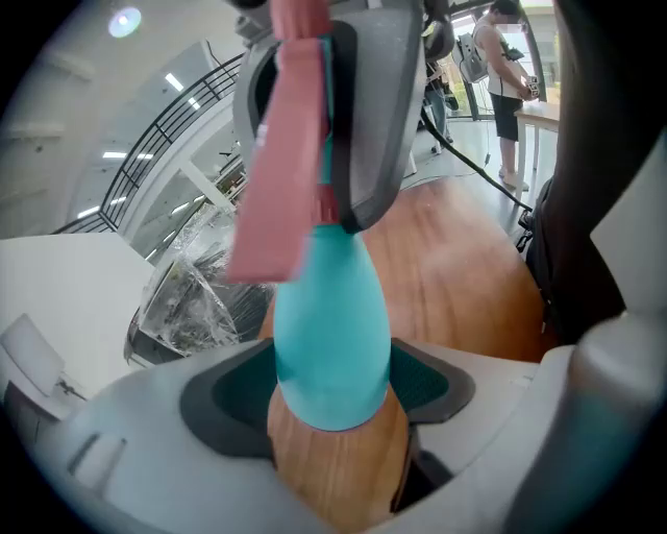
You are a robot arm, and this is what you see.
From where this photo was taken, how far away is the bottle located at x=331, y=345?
0.060m

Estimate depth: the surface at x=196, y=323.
0.413m

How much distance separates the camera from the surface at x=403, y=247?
0.324m

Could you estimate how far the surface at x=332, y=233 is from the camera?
0.061m

